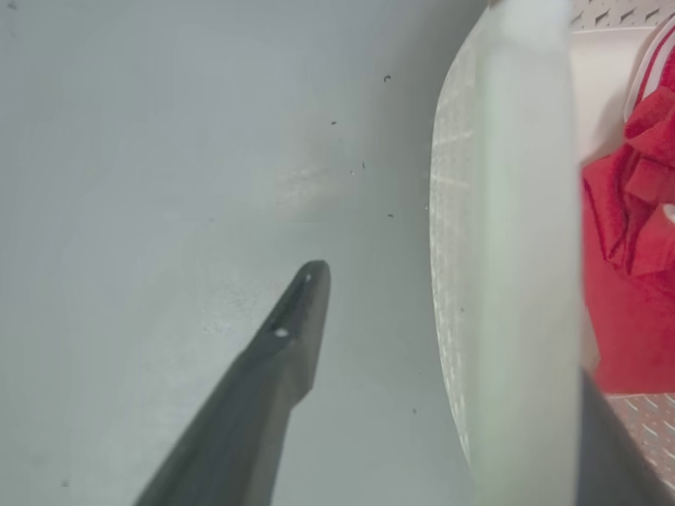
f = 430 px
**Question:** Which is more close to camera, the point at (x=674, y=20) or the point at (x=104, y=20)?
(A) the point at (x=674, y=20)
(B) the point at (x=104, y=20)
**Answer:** A

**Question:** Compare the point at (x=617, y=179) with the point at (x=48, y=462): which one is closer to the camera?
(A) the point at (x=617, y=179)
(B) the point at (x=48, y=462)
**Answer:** A

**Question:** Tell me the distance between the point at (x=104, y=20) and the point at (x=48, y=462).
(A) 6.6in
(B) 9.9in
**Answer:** B

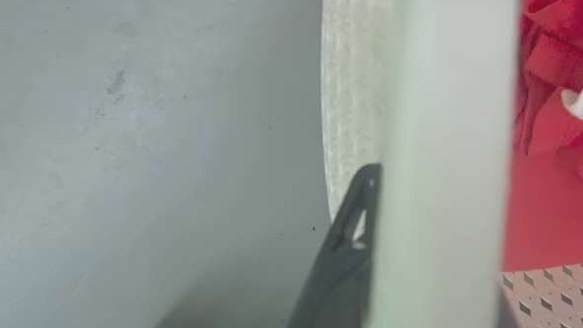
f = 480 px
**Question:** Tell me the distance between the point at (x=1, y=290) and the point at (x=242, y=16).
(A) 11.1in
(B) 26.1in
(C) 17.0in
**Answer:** A

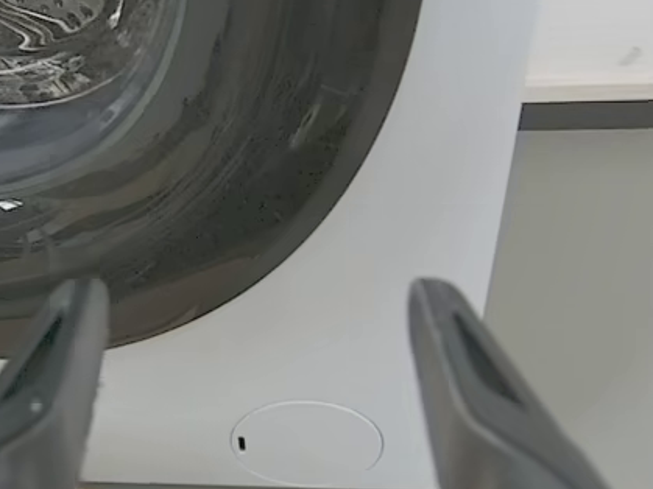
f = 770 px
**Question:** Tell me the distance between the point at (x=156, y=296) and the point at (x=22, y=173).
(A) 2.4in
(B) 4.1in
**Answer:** B

